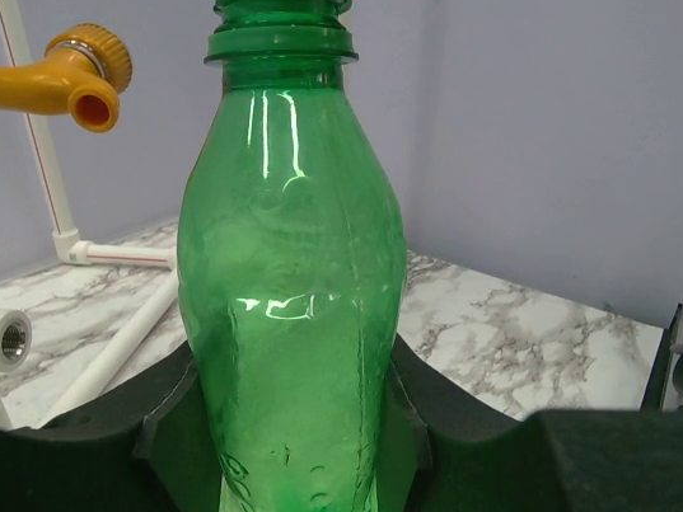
Which is at less depth: the surface at (x=4, y=142) or the surface at (x=388, y=87)? Answer in a sentence. Answer: Comparing the surface at (x=4, y=142) and the surface at (x=388, y=87), the smaller distance from the camera belongs to the surface at (x=4, y=142).
how far away is the surface at (x=453, y=395) from the camera in this shot
Answer in a sentence. Answer: The camera is separated from the surface at (x=453, y=395) by 9.0 centimeters.
Would you say the surface at (x=68, y=107) or the surface at (x=543, y=140) is farther from the camera? Answer in a sentence. Answer: Looking at the surface at (x=68, y=107) and the surface at (x=543, y=140), the one further back is the surface at (x=543, y=140).
which is deeper the surface at (x=429, y=172) or the surface at (x=571, y=388)
Answer in a sentence. Answer: Of the surface at (x=429, y=172) and the surface at (x=571, y=388), the more distant from the viewpoint is the surface at (x=429, y=172).
What's the distance between the surface at (x=429, y=172) and the surface at (x=68, y=107)? Answer in a sentence. Answer: As the crow flies, the surface at (x=429, y=172) to the surface at (x=68, y=107) is 59.7 centimeters.
